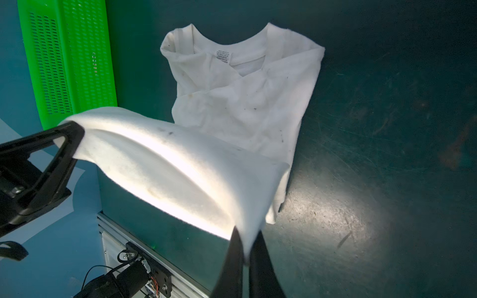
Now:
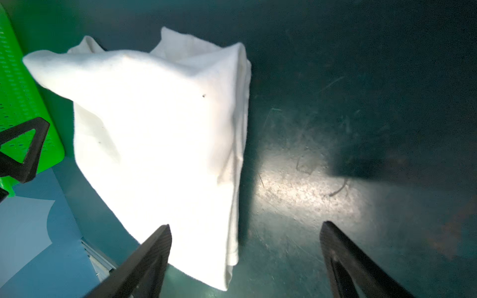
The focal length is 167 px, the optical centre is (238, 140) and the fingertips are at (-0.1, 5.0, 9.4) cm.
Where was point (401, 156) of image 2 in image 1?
[424, 101]
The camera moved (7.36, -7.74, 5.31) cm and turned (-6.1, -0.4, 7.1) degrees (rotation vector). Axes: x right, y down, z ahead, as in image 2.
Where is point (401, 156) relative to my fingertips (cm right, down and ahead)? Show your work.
In image 1: (424, 101)
Lens distortion: small
Corrected for the turn = (424, 101) rotated by (6.1, 0.4, -7.1) degrees = (426, 57)
Disparity in y = 57 − 156 = -99 px
Pixels from centre = 57 − 140 = -83 px
Depth = (focal length × move down − pixels from centre × move ahead) ÷ disparity = (167 × (-7.74) − (-83) × 5.31) ÷ (-99) = (-1292.58 − (-440.73)) ÷ (-99) = -851.85 ÷ (-99) = 8.6 cm
Right of the camera = (x − centre x) × depth ÷ focal length = (401 − 238) × 8.6 ÷ 167 = 8.4 cm
Down from the camera = (y − centre y) × depth ÷ focal length = (156 − 140) × 8.6 ÷ 167 = 0.8 cm
Offset = (right, down, depth) − fingertips = (8.4, 0.8, 8.6) − (-0.1, 5.0, 9.4) = (8.5, -4.2, -0.8) cm
Between the fingers? no
